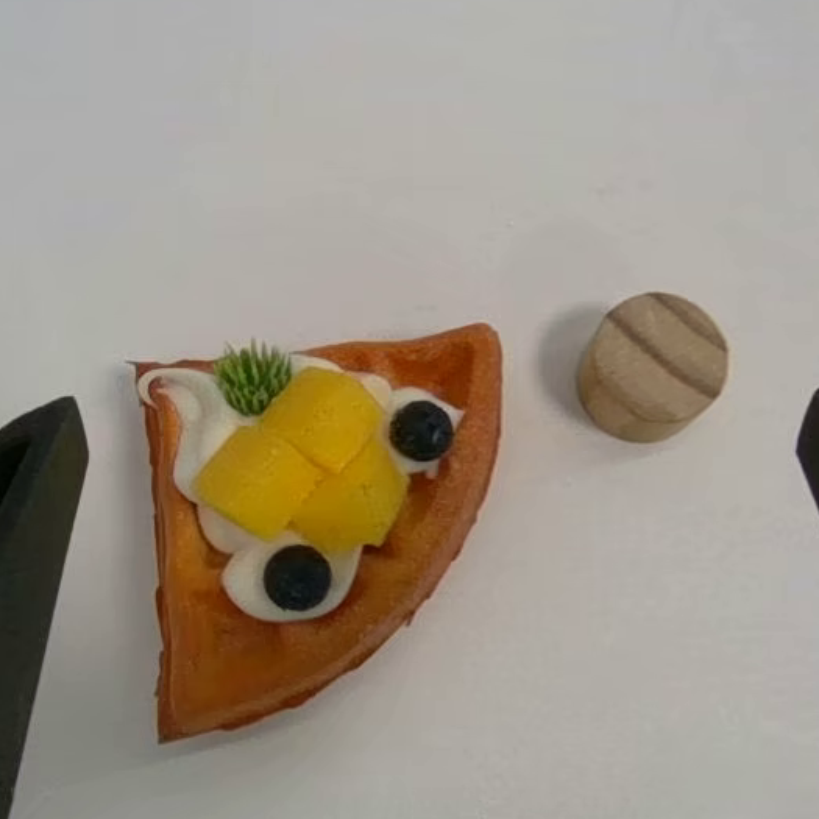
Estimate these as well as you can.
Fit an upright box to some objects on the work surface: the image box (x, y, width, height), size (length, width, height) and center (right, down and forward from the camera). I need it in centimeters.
1. wooden cylinder: [577, 292, 152, 151], [3.3, 3.1, 2.1], [5.8, -0.8, 24.9] cm

